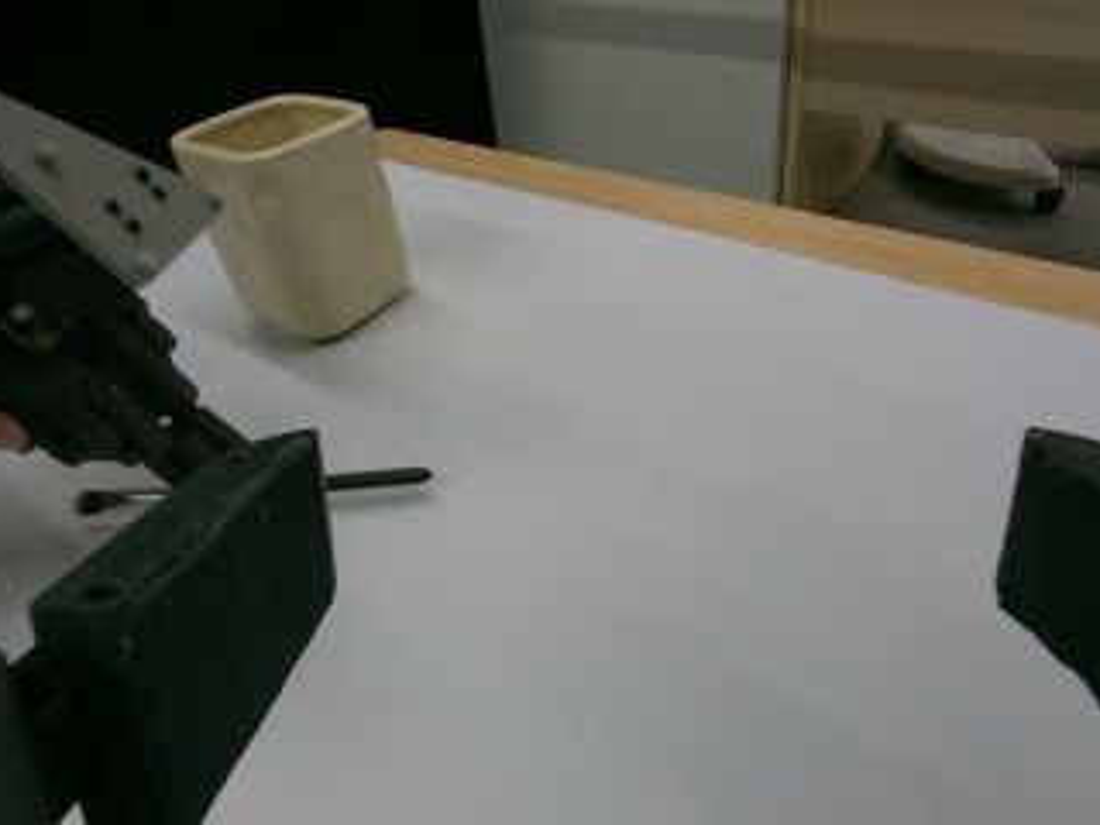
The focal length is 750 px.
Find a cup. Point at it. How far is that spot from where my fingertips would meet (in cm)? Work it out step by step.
Where the fingertips would meet: at (655, 455), depth: about 11.2 cm
Cup: at (300, 214), depth: about 36.1 cm
Forward = object depth - fingertip depth = 36.1 - 11.2 = 24.9 cm
Right of the fingertips: about -15.2 cm
Down from the fingertips: about -10.2 cm
Distance = sqrt(forward^2 + right^2 + down^2) = sqrt(24.9^2 + (-15.2)^2 + (-10.2)^2) = 30.9 cm
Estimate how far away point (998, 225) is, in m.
1.64
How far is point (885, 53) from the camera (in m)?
1.31
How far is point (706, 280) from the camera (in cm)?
42.7
